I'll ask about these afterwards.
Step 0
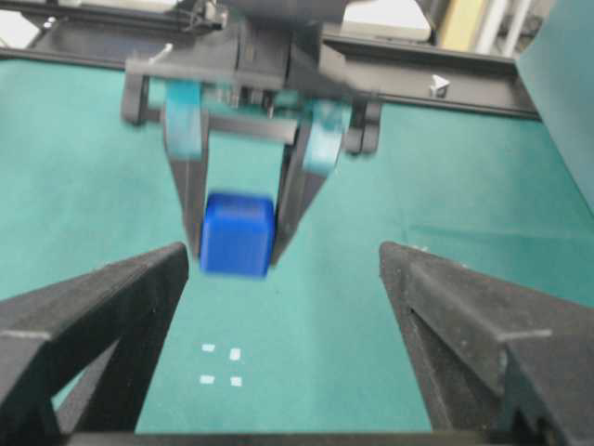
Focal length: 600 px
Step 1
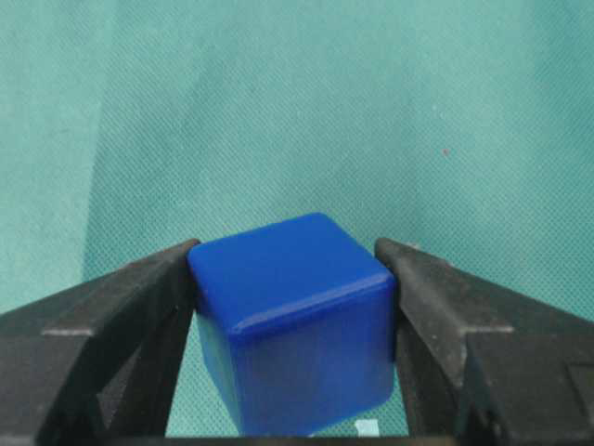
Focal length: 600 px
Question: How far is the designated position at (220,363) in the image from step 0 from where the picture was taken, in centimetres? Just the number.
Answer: 43.6

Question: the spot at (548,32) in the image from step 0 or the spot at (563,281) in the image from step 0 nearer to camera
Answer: spot at (563,281) in the image from step 0

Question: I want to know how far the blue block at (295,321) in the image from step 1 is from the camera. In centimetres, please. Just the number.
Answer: 11.6

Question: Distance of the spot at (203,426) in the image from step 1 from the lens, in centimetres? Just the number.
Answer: 20.3

